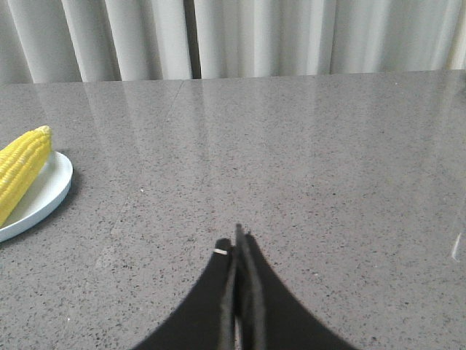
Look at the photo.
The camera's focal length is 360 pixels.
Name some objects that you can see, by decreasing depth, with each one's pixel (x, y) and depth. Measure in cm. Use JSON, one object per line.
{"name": "white plate", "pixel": [52, 184], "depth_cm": 44.2}
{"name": "yellow corn cob", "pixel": [22, 160], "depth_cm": 41.1}

